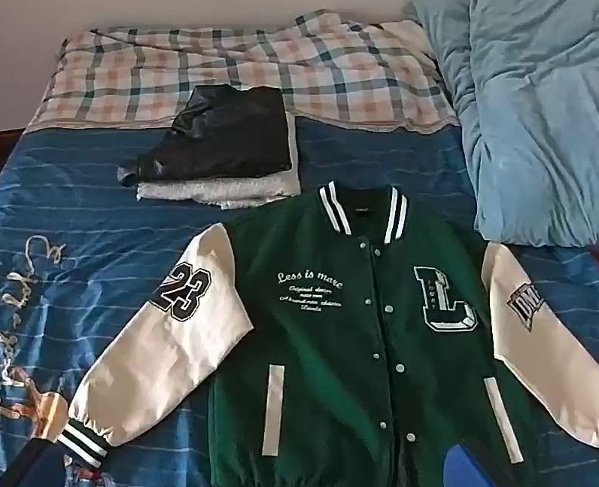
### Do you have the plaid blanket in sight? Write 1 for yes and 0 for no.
1

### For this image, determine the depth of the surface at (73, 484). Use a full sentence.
The surface at (73, 484) sits 22 inches from the camera.

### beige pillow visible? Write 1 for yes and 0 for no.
0

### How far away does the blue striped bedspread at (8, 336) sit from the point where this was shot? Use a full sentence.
The blue striped bedspread at (8, 336) sits 27 inches from the camera.

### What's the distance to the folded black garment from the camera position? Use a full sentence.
The range from the camera to the folded black garment is 34 inches.

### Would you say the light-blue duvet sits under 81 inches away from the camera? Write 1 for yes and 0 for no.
1

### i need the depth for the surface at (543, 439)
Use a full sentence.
As far as I can tell, the surface at (543, 439) is 25 inches from the camera.

